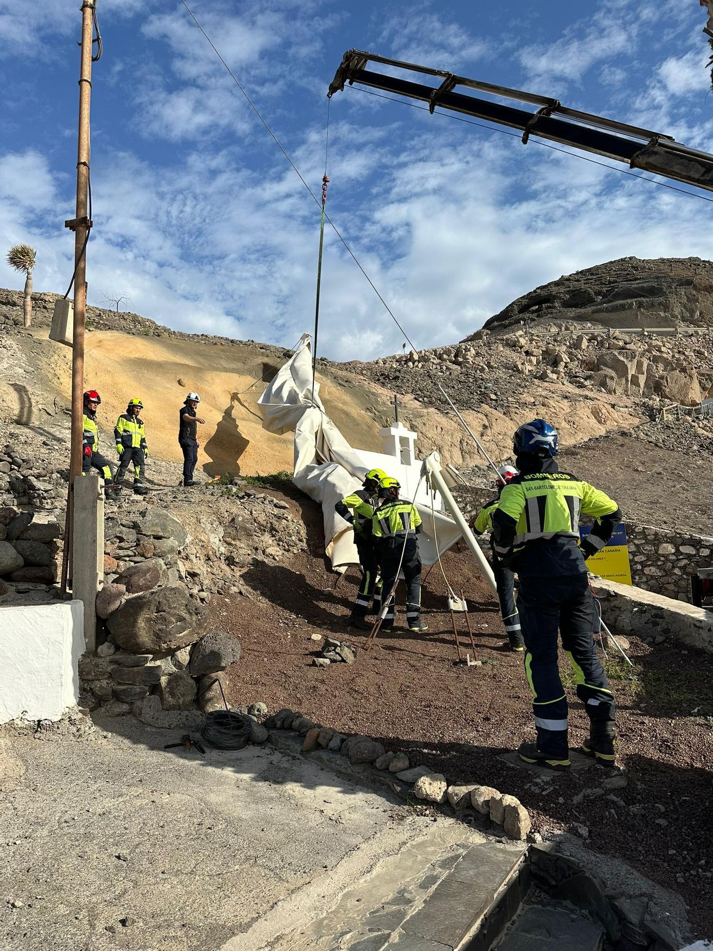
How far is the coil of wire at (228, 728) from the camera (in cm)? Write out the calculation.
Edges: (200, 729), (251, 729)
Physical size ≈ 37.2 cm
Size in the image = 251 - 200 = 51 px
Focal length ≈ 670 px
Distance = focal length * physical size / size in the image = 670 * 37.2 / 51 = 488.7 cm
